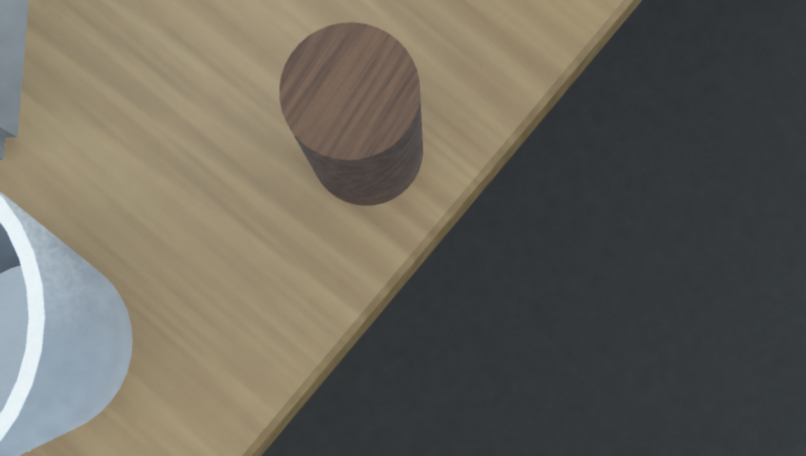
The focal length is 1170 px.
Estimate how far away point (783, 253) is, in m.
1.124
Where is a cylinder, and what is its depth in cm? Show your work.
Position in the image: (355, 111)
Endpoints: (285, 117), (420, 110)
Apparent size = √((420 − 285)² + (117 − 110)²) = 135 px
Physical size ≈ 3.1 cm
Distance = focal length × physical size / apparent size = 1170 × 3.1 / 135 = 26.9 cm
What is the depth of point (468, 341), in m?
1.121
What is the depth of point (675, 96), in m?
1.148
